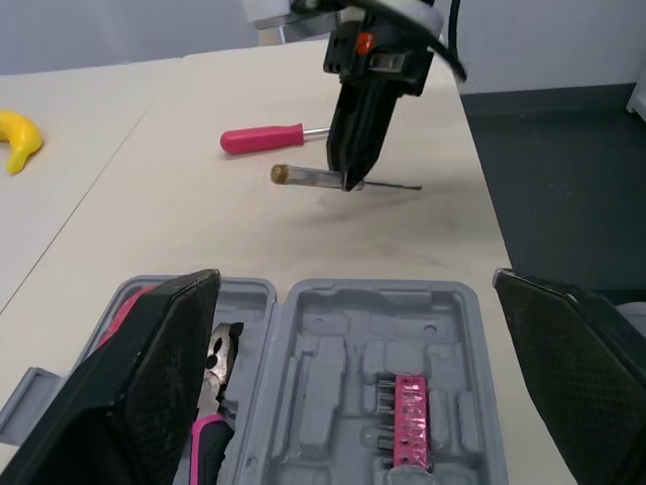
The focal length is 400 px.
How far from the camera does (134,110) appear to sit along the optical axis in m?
0.51

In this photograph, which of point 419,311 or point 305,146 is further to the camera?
point 305,146

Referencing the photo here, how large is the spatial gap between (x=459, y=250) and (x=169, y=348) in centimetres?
25.1

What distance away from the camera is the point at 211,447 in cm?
20.2

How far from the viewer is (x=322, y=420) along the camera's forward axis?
0.670 feet

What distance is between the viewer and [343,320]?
0.25m

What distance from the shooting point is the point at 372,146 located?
253mm

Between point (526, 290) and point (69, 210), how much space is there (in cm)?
41.6

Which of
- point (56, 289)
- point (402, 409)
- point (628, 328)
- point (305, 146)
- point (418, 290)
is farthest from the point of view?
point (305, 146)

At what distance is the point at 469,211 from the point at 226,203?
20.5 centimetres

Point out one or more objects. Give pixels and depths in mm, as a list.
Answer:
- pink screwdriver [262,138]: 397 mm

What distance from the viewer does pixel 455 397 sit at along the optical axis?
0.684ft

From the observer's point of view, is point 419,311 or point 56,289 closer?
point 419,311

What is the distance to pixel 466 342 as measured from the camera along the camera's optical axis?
22.4 centimetres

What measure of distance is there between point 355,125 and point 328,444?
7.02 inches

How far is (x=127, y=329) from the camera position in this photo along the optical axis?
2.59 inches

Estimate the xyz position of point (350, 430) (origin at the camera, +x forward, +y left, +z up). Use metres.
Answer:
(0.203, -0.013, -0.096)

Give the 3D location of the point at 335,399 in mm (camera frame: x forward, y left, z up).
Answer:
(210, -5, -82)
